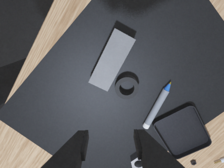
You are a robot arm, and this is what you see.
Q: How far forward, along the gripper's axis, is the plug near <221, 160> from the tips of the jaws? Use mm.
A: 195 mm.
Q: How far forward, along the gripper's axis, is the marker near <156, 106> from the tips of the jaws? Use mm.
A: 200 mm.
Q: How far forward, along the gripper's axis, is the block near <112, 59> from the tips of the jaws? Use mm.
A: 192 mm.
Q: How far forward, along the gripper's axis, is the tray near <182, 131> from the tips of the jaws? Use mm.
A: 206 mm.
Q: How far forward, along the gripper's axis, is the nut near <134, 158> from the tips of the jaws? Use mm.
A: 188 mm.
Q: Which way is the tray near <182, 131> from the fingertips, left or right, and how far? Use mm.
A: Roughly 179 mm to the right.
